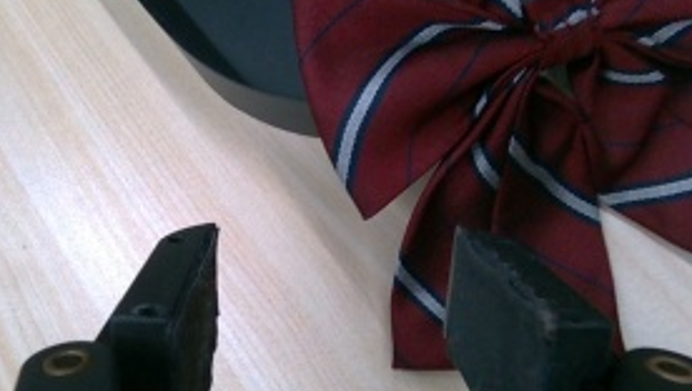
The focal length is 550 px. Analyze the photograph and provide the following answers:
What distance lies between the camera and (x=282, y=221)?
180 millimetres

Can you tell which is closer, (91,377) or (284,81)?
(91,377)

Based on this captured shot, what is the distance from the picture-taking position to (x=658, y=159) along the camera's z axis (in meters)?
0.17

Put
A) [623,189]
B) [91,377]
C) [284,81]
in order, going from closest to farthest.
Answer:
[91,377] < [623,189] < [284,81]

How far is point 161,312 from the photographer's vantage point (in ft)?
0.23

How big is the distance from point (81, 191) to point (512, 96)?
14.9cm

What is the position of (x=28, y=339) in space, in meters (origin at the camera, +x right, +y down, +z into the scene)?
(-0.113, 0.051, 0.179)

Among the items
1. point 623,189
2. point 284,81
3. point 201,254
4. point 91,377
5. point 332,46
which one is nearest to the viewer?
point 91,377

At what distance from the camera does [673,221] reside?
0.543ft

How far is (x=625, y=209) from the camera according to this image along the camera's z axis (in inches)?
6.65

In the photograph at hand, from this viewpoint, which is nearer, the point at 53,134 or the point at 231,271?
the point at 231,271

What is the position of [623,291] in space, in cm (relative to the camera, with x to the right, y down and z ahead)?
(7.9, 2.8, 16.6)

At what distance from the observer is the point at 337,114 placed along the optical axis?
0.466 ft

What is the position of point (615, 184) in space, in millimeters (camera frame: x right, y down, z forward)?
(77, -3, 168)

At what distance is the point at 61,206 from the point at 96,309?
0.138ft

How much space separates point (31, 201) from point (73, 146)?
0.03 m

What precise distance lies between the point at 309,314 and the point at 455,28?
0.09m

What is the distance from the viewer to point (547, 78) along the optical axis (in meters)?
0.16

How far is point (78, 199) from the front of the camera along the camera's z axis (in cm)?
19.1

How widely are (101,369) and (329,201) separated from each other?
0.402 ft

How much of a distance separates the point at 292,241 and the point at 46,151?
4.10 inches

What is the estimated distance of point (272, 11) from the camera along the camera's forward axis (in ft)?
0.66

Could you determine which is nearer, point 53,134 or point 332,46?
point 332,46
